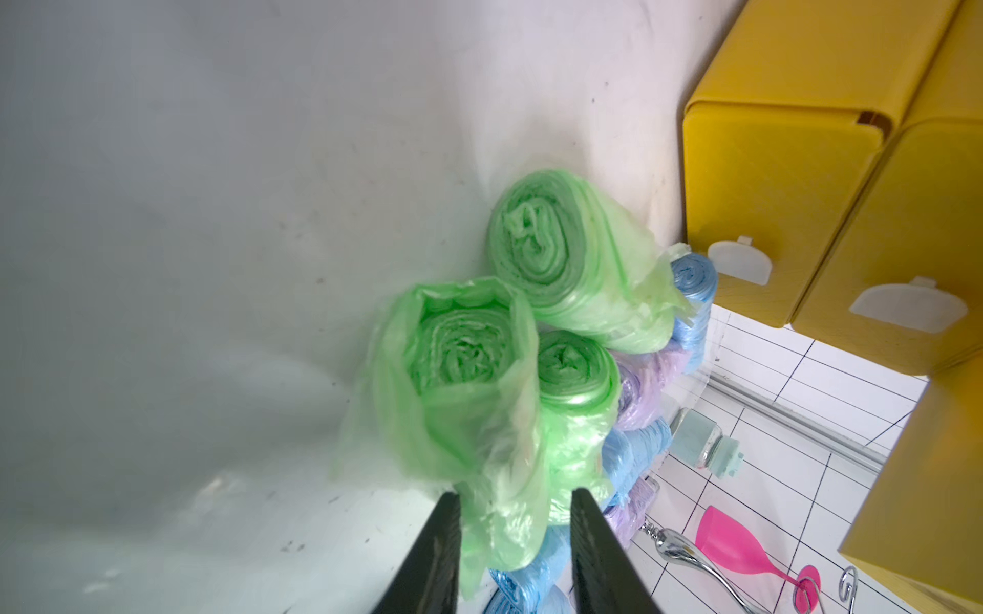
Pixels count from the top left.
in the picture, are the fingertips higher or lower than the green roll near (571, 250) lower
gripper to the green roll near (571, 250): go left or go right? right
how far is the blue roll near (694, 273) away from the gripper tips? 7.3 inches
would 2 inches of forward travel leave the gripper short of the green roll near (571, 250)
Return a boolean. false
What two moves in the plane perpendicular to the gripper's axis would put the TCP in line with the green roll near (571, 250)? 0.7 inches to the right, then 2.4 inches up
